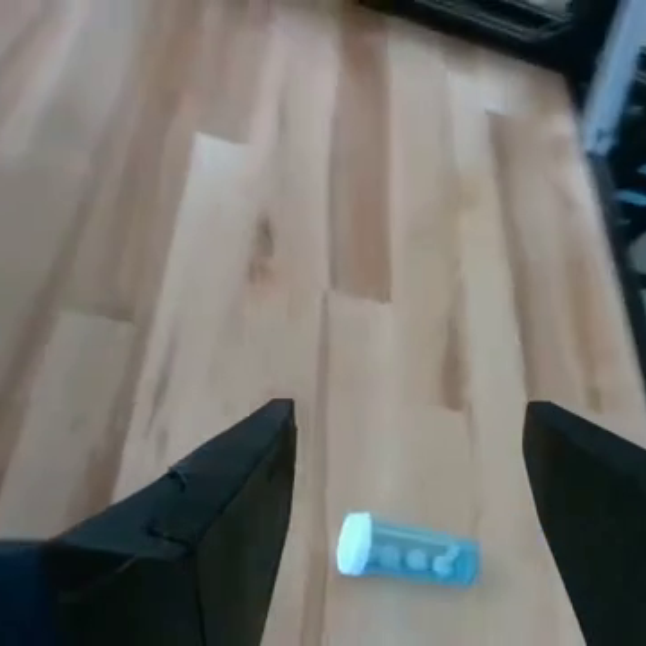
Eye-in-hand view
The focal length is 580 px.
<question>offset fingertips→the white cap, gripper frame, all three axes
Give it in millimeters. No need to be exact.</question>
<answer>To get to the white cap: 17 mm to the left, 131 mm down and 120 mm forward.</answer>
